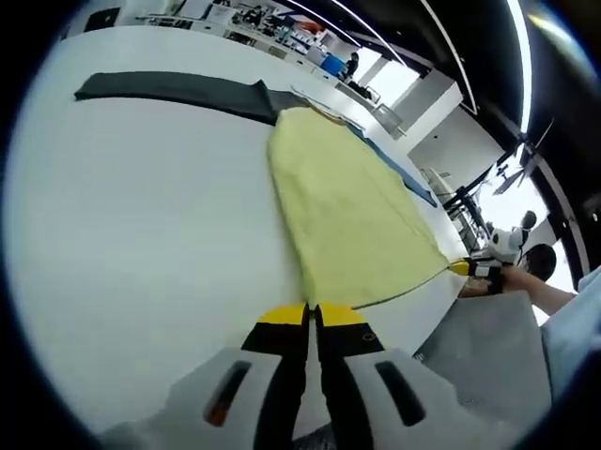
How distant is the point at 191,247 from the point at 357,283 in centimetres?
13.5

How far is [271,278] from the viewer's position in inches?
4.86

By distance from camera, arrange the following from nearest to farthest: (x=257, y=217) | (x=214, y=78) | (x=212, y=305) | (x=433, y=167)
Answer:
(x=212, y=305)
(x=257, y=217)
(x=214, y=78)
(x=433, y=167)

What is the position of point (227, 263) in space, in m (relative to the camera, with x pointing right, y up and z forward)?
(-0.050, -0.027, 0.112)

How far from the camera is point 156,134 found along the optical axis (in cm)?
12.5

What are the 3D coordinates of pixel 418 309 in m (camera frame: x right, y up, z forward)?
(0.133, -0.111, 0.199)

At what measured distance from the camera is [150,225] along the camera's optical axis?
3.59 inches

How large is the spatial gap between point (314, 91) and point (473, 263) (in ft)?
2.210

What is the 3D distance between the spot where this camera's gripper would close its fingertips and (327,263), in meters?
0.041

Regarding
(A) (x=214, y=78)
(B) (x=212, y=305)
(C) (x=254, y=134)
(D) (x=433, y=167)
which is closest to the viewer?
(B) (x=212, y=305)

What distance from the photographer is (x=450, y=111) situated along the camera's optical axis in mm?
3205

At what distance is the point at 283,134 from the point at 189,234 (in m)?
0.179

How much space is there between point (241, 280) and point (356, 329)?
0.234 feet

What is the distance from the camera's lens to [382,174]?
1.277 ft

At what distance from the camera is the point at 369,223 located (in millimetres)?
234

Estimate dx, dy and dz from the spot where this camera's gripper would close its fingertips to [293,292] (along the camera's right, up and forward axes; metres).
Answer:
(-0.009, 0.001, 0.002)

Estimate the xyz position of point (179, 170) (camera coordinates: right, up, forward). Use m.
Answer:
(-0.100, 0.038, 0.125)

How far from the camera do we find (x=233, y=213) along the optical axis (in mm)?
135

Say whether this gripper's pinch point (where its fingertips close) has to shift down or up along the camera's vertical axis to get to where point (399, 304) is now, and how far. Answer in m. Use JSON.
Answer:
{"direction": "down", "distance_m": 0.041}

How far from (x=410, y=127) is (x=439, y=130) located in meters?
1.226

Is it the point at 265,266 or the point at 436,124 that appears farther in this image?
the point at 436,124

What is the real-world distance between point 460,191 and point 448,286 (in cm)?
87.4

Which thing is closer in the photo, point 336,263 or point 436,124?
point 336,263

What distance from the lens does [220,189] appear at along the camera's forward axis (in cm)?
13.9

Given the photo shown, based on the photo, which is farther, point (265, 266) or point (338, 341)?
point (265, 266)

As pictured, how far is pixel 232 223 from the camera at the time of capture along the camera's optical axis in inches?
5.11

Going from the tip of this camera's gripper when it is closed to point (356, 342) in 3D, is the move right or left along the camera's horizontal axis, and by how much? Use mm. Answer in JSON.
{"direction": "right", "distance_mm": 22}
